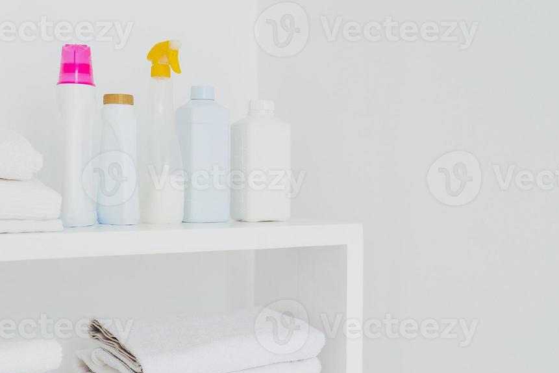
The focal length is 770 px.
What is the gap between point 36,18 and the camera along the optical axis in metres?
1.23

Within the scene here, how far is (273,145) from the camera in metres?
1.11

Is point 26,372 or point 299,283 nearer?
point 26,372

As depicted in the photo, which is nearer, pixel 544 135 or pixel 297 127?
pixel 544 135

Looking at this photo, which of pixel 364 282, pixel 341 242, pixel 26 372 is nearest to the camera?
pixel 26 372

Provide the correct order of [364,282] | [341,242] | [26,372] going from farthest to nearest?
[364,282]
[341,242]
[26,372]

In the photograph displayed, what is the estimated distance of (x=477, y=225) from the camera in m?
1.08

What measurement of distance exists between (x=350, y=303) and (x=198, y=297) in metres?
0.41

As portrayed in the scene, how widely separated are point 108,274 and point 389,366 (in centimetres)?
49

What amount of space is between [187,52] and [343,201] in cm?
39

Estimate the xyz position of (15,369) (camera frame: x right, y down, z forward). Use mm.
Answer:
(-288, 200, 854)

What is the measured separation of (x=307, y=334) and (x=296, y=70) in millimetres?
540

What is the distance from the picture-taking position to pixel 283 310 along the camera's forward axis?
1.20 meters

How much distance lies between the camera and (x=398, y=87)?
1206 mm

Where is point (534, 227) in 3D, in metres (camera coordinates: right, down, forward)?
(0.34, 0.05, 1.01)

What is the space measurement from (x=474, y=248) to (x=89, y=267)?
63 centimetres

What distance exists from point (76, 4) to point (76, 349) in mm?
557

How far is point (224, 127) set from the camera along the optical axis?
109 centimetres

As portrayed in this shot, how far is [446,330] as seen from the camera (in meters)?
1.12

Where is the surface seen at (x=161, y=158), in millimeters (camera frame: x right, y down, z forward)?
(-159, -37, 1052)

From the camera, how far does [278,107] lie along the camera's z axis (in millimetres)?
1457

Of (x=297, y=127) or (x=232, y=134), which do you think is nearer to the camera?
(x=232, y=134)

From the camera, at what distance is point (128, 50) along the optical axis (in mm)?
1311
